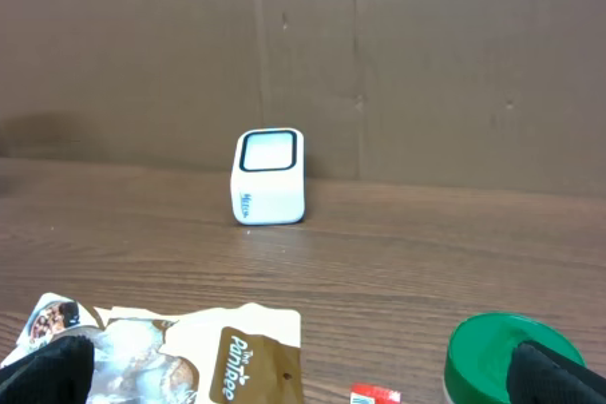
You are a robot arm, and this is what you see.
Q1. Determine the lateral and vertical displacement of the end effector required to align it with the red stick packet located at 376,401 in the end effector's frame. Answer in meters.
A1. 0.049 to the right / 0.173 down

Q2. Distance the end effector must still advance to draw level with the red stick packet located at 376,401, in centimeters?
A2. 13.8

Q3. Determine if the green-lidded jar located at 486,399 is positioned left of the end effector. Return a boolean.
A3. False

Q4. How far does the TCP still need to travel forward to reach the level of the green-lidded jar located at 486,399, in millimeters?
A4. 65

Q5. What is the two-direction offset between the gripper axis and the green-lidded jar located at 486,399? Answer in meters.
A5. 0.080 to the right / 0.086 down

